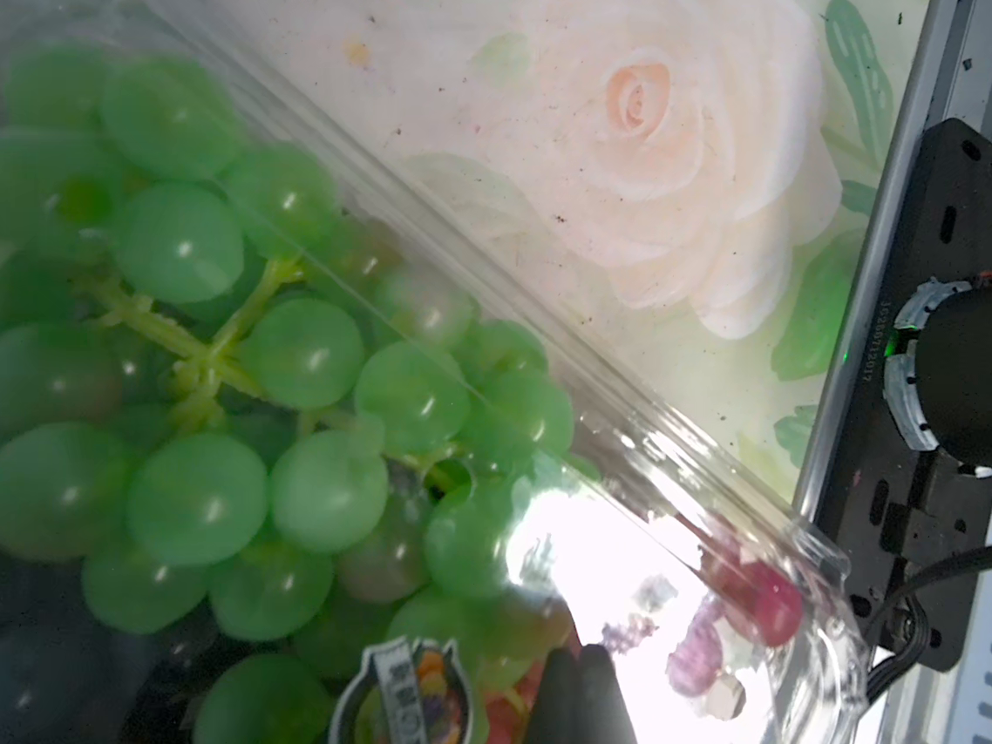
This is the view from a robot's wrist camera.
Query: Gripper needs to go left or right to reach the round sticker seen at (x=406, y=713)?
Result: Left, that's it.
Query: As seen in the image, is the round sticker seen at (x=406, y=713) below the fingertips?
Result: Yes.
